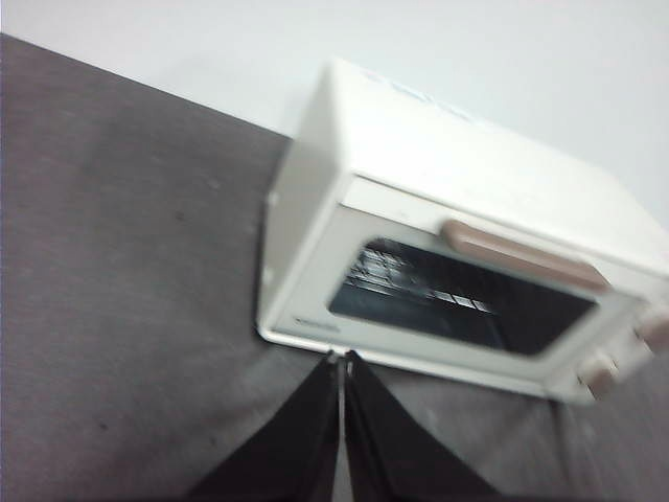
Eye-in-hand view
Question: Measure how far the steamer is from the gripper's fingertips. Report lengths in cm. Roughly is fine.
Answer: 21 cm

